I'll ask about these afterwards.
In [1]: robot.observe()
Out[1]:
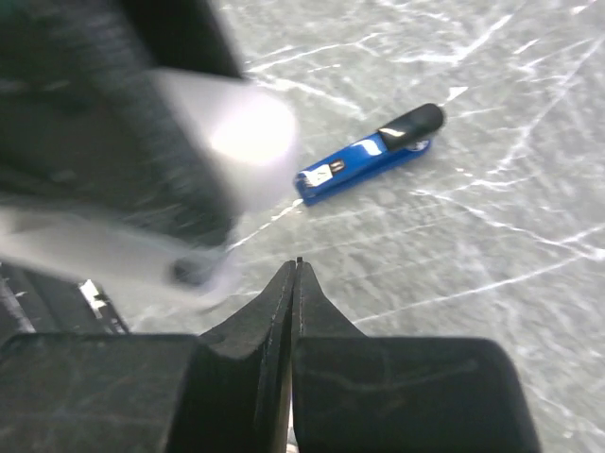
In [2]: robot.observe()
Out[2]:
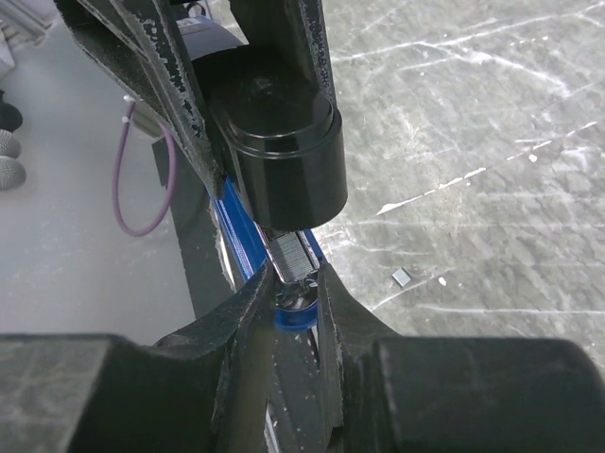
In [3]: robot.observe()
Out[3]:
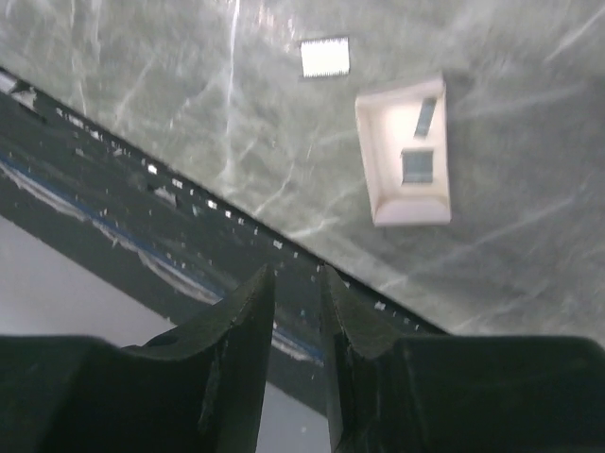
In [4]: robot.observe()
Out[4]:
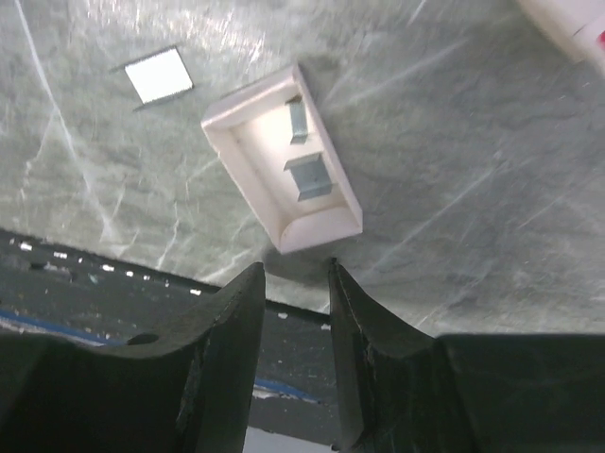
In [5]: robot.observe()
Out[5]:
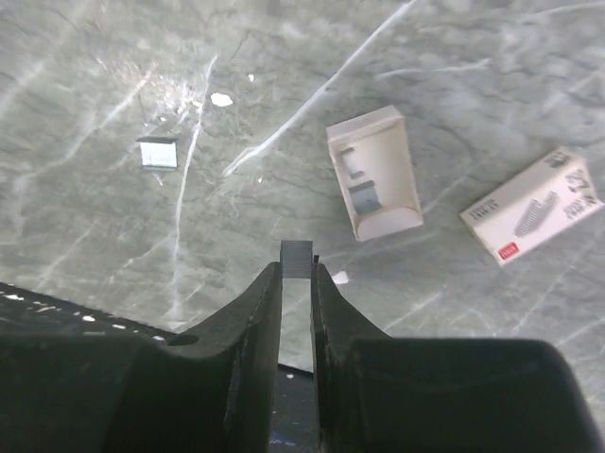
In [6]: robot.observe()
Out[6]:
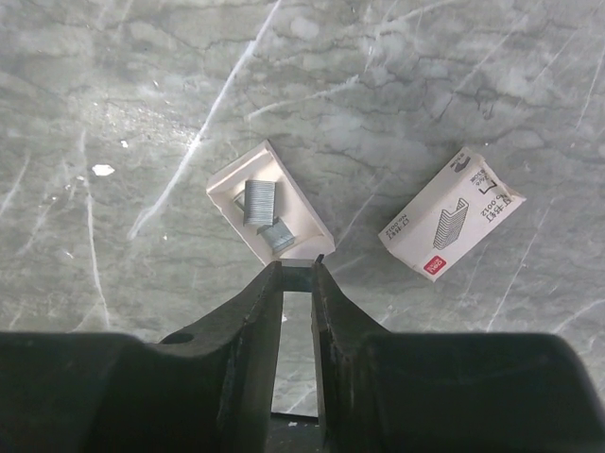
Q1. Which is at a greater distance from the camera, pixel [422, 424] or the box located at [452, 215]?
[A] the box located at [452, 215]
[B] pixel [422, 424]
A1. [A]

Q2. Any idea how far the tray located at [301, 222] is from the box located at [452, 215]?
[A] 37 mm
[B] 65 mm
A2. [B]

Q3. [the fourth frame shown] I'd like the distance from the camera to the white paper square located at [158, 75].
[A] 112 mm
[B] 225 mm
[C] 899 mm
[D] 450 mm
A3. [A]

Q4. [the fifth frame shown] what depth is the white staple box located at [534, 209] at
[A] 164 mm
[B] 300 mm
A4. [A]

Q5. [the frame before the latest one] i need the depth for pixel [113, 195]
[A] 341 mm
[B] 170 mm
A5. [B]

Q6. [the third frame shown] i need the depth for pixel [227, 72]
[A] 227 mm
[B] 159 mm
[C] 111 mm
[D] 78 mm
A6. [B]

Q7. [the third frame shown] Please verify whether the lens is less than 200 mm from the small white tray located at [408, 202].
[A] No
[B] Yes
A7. [B]

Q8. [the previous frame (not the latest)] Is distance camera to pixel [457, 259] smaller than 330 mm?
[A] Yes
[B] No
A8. [A]

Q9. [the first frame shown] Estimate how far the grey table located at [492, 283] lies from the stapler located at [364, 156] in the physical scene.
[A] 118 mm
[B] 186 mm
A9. [B]

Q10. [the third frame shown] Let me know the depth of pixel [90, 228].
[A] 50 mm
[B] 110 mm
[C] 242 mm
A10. [C]

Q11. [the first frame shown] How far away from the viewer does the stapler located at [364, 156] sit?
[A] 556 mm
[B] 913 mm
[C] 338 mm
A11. [C]

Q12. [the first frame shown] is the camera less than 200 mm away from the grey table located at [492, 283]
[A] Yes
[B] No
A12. [B]

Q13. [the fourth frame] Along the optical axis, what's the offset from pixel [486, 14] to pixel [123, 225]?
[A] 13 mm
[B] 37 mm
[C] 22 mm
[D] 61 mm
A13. [D]

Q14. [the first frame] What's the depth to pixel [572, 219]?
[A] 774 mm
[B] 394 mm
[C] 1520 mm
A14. [B]

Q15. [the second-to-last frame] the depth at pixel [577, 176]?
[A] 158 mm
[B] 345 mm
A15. [A]

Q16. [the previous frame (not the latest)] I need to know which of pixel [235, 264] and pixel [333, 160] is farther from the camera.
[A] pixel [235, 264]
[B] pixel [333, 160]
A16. [A]

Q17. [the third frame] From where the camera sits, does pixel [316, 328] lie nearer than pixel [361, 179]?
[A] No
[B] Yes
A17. [A]

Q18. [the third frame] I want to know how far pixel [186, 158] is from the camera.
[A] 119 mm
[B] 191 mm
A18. [B]

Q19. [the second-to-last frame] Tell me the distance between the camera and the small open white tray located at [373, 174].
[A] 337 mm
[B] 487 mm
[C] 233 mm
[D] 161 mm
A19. [D]

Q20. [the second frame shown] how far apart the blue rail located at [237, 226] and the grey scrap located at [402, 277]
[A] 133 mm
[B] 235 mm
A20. [B]

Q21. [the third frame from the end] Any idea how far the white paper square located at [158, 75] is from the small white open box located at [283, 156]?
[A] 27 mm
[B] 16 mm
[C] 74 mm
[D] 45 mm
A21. [D]

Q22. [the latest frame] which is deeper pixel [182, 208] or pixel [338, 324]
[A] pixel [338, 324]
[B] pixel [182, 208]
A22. [B]

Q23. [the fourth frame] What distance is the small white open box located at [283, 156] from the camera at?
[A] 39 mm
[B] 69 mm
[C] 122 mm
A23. [C]

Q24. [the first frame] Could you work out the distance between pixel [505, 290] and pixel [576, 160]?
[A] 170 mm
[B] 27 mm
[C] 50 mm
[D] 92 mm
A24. [A]

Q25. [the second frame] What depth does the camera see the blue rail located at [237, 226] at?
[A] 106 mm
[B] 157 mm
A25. [B]

